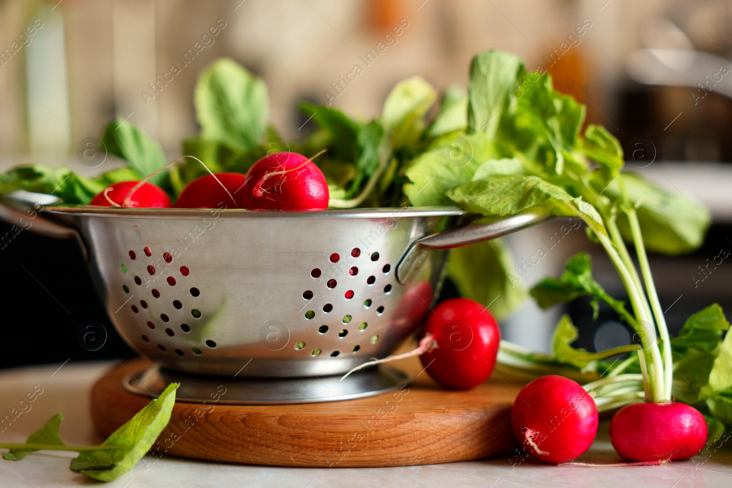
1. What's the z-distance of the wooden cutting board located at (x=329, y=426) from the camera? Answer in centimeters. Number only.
40.1
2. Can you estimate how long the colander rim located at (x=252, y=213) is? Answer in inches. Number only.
6.5
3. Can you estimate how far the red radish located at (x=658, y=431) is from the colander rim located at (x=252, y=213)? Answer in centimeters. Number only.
17.9
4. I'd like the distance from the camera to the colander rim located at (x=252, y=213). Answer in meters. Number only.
0.385
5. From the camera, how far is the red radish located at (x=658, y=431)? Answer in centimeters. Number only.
39.4
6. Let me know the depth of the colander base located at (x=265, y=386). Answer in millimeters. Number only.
429
